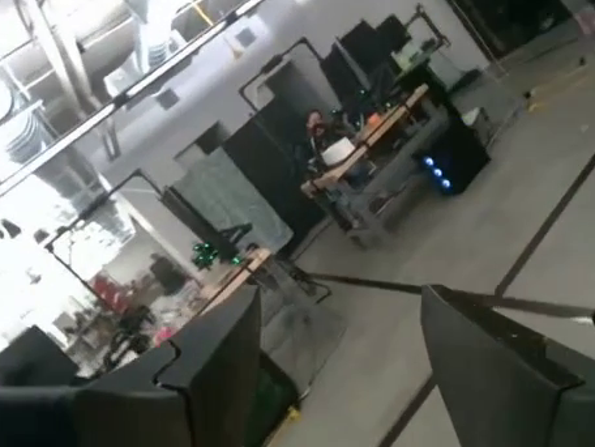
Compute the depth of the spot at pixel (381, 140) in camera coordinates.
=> 3.68 meters
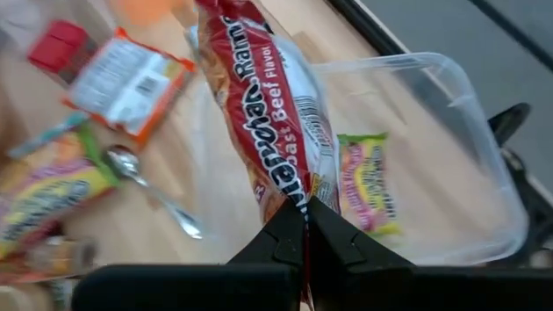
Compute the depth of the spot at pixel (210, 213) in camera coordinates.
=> 0.37 meters
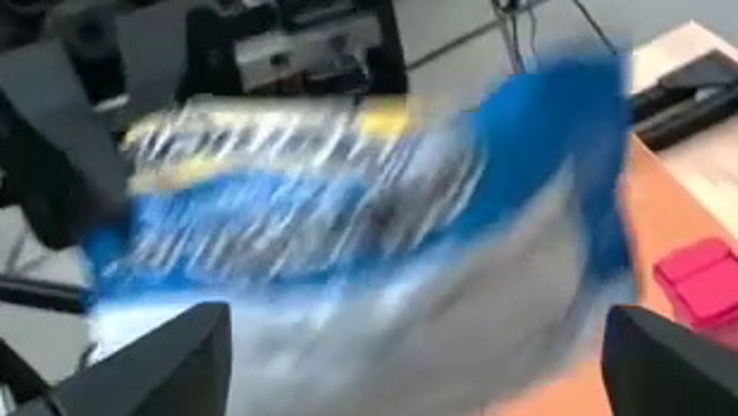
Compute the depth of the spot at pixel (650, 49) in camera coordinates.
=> 0.84 meters
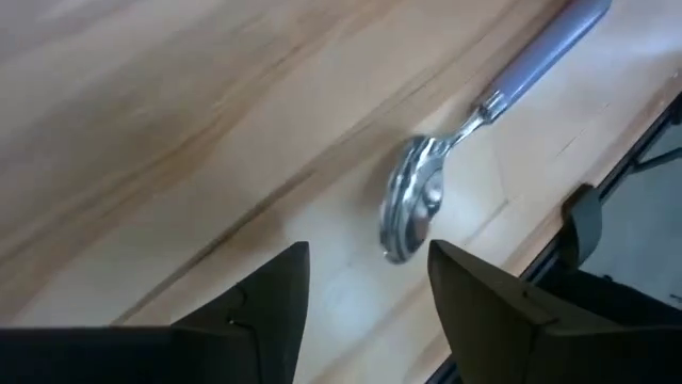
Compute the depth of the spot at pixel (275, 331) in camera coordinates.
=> 0.07 meters
